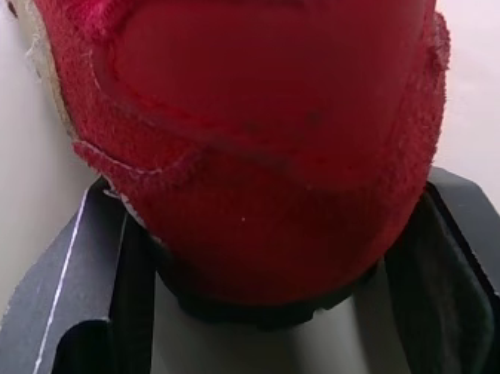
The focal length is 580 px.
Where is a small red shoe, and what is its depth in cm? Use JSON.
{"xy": [224, 3], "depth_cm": 5.1}
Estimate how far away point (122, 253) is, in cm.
7.1
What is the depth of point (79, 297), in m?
0.065
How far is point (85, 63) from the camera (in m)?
0.062
